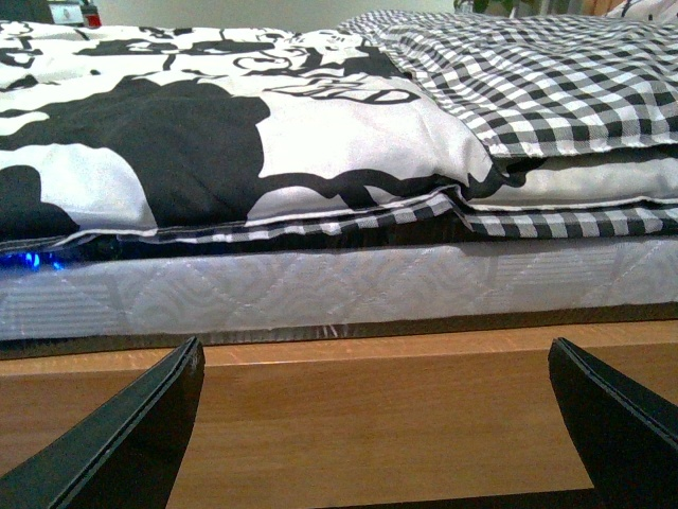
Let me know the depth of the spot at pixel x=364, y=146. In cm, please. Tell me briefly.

Around 24.1 cm.

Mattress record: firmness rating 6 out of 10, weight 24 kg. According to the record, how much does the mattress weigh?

24 kg

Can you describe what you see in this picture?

I see the side of a bed with a wooden frame, a pale quilted mattress and black-and-white patterned bedding, with the two dark fingers of my gripper in front.

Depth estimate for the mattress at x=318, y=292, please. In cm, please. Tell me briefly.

Looks like 26.6 cm.

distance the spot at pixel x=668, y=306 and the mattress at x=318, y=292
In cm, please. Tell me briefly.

Roughly 25.0 cm.

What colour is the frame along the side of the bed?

The bed frame is a light brown wood colour.

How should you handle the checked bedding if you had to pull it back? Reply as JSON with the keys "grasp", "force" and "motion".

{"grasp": "pinch a loose fold at the edge", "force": "gentle but firm enough not to slip", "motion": "lift slightly, then pull back slowly"}

